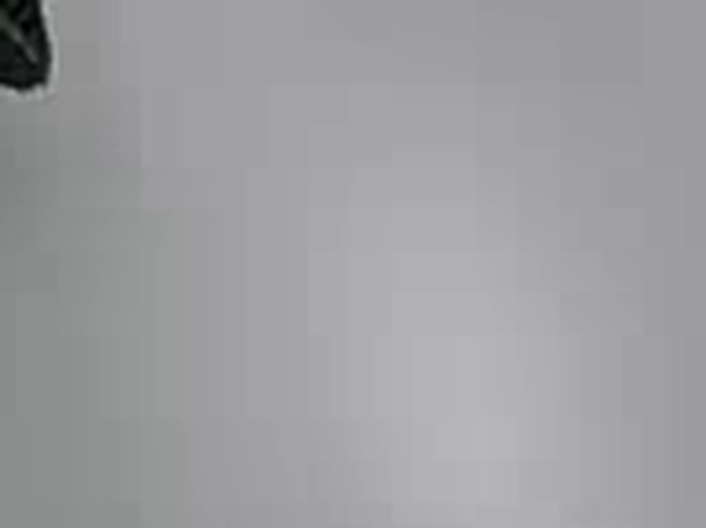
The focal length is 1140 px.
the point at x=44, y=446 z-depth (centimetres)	28.1
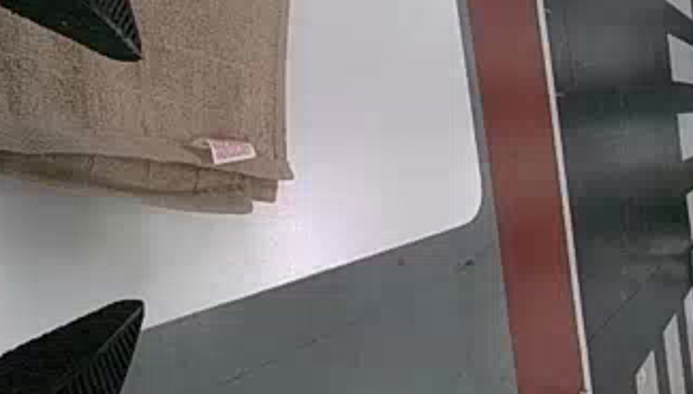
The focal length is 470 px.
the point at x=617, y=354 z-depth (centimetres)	339.5
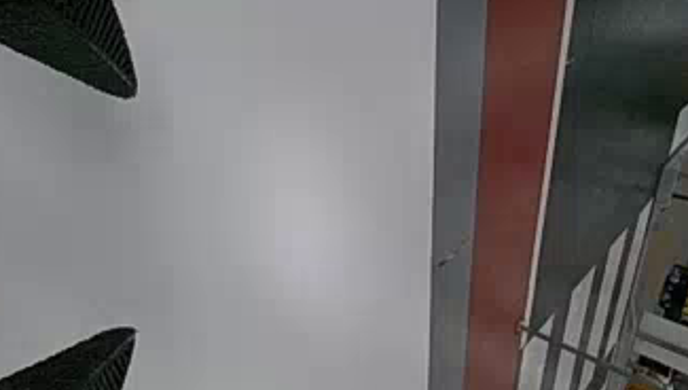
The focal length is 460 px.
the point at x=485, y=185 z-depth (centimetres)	240.5
